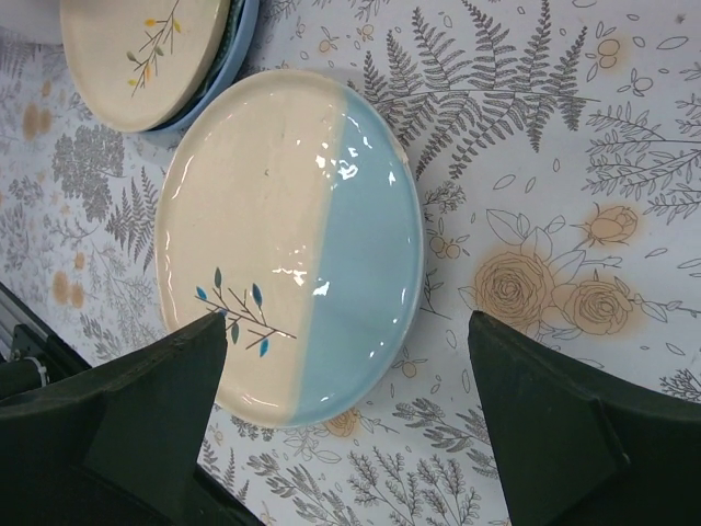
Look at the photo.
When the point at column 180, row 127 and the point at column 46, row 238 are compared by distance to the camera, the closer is the point at column 180, row 127.
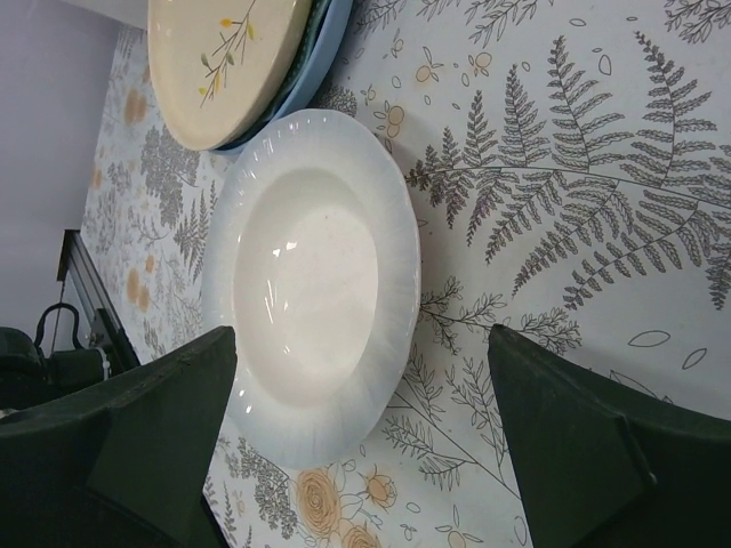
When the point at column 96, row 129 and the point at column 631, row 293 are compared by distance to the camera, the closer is the point at column 631, row 293.
